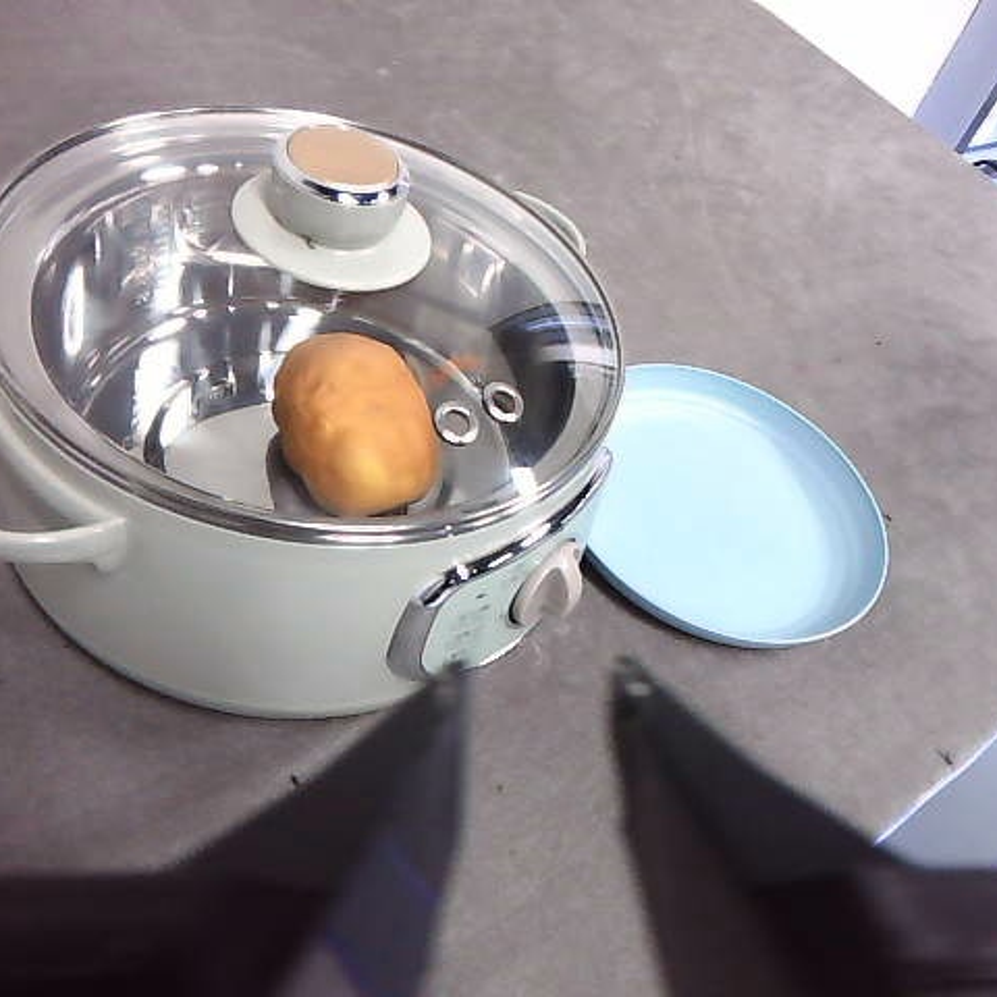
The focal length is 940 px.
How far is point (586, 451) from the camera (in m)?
0.354
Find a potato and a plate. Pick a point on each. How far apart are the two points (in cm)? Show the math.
Potato: at (356, 426), depth ≈ 36.9 cm
Plate: at (744, 509), depth ≈ 54.4 cm
Offset in the image plane ≈ 19.3 cm
Depth offset = 54.4 - 36.9 = 17.5 cm
Straight-line distance = √(offset in the image plane² + depth offset²) = √(19.3² + 17.5²) = 26.1 cm
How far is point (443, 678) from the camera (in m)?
0.359
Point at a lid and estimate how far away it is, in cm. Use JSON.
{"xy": [310, 271], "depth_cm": 32.4}
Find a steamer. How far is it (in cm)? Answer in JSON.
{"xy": [256, 601], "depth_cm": 30.8}
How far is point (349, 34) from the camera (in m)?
0.803
